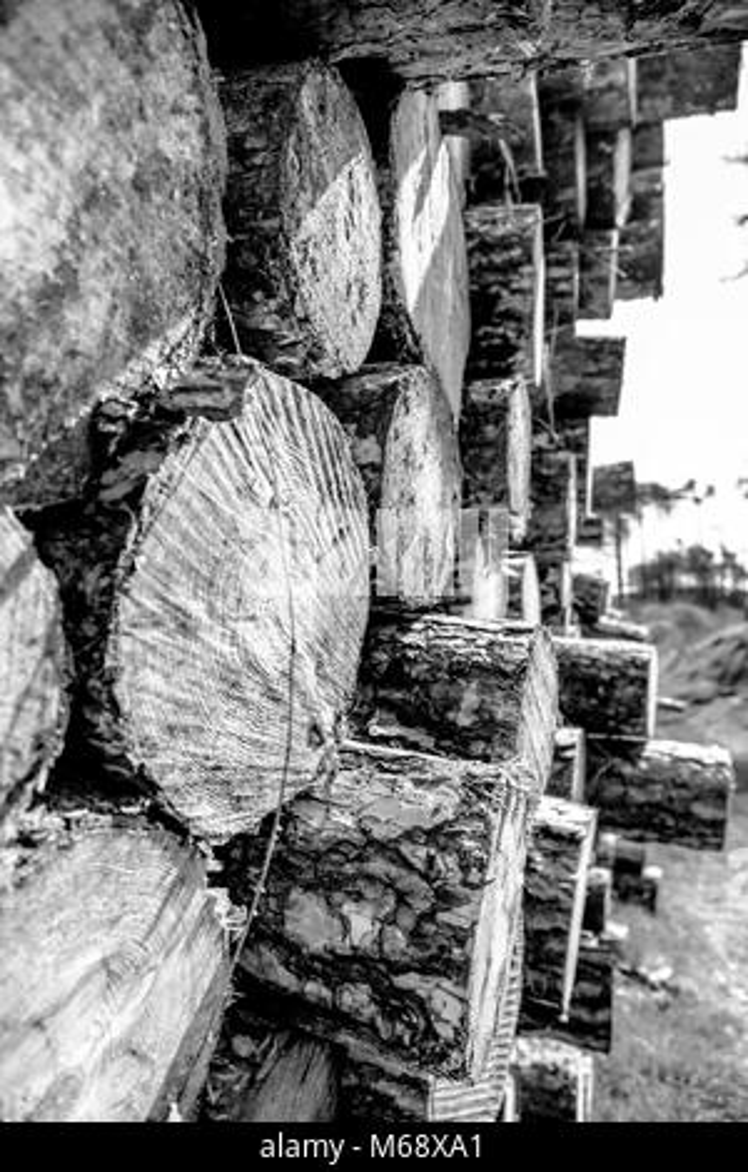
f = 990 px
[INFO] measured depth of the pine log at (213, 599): 63 cm
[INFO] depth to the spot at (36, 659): 53 cm
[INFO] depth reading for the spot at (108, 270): 57 cm
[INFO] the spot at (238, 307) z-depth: 76 cm
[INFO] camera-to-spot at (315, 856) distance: 78 cm
